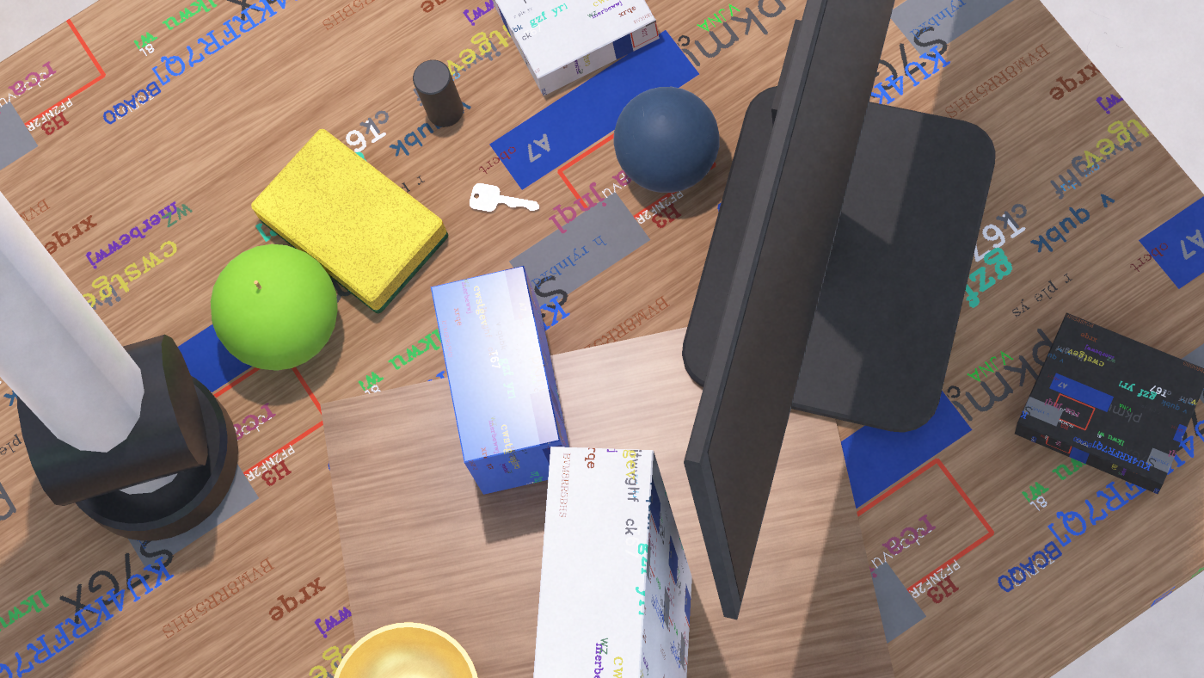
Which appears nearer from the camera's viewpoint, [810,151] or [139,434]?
[810,151]

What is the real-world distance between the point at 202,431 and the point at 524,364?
0.213 metres

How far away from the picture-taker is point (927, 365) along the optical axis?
1435 mm

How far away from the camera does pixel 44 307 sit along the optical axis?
3.972ft

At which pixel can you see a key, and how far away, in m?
(494, 199), 1.514 m

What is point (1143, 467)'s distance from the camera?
1.386 m

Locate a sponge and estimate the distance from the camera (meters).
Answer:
(350, 220), 1.494 meters

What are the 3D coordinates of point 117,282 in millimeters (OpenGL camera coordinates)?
(-332, 39, -1527)

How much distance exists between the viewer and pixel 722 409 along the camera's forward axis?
1002 millimetres

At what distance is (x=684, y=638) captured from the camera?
1.367 metres

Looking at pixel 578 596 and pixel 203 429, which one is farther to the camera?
pixel 203 429

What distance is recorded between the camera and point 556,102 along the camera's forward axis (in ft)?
5.038

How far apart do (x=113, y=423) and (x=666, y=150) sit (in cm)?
39.3

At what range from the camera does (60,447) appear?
1.355m

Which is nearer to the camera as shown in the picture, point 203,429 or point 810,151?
point 810,151

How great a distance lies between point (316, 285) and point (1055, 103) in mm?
507

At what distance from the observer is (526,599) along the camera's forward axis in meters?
1.423

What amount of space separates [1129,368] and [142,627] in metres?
0.655

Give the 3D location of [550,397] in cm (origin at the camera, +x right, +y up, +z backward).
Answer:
(-3.2, -3.7, -138.2)
